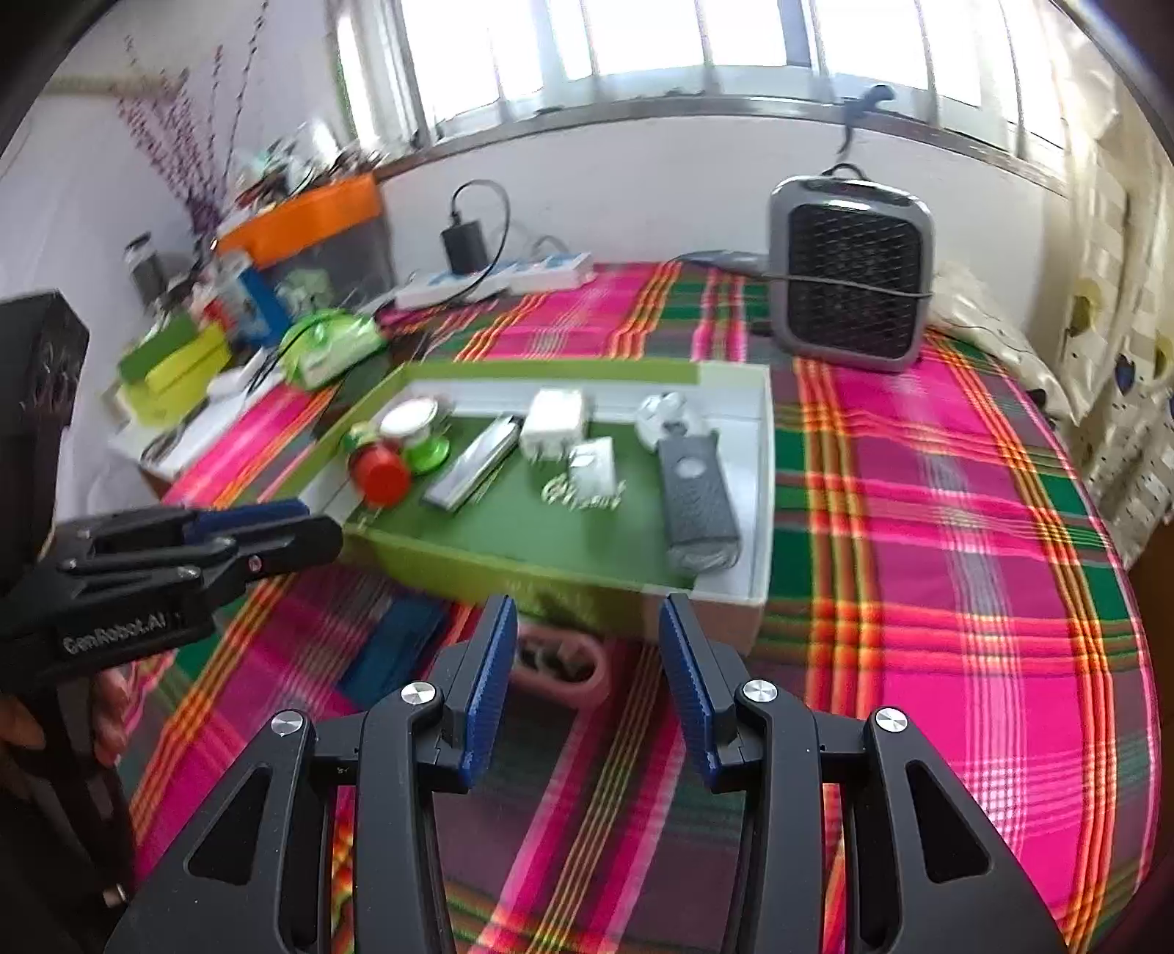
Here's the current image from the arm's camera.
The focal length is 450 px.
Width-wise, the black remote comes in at 2.6cm.
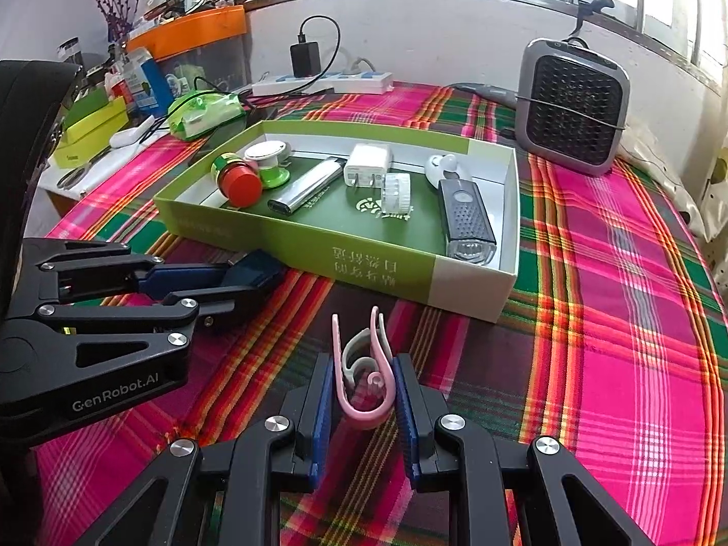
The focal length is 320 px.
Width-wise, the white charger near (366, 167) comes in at 3.3cm.
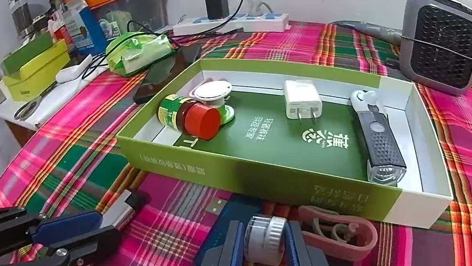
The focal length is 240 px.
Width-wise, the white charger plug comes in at 3.1cm.
